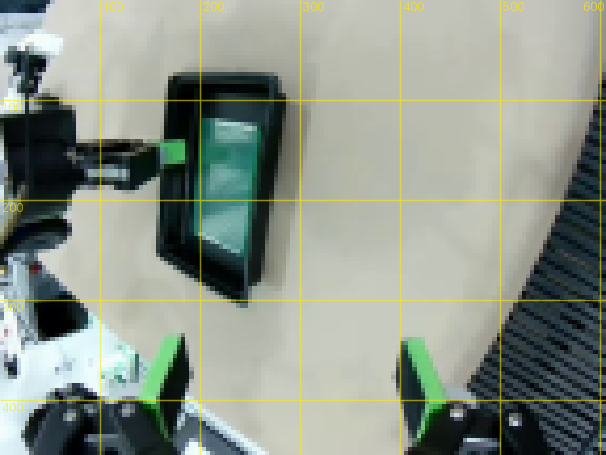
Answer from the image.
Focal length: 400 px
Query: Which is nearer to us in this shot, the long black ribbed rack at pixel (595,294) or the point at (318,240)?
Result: the long black ribbed rack at pixel (595,294)
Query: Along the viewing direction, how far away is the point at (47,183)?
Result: 24.1 centimetres
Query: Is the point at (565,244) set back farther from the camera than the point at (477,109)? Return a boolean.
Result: false
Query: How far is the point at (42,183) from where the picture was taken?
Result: 23.7 centimetres
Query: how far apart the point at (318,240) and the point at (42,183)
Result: 21.5 centimetres
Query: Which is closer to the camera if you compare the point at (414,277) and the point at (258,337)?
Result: the point at (414,277)
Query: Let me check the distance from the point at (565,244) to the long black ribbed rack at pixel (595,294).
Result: 3.5 centimetres
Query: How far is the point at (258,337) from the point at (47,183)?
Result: 23.2 centimetres
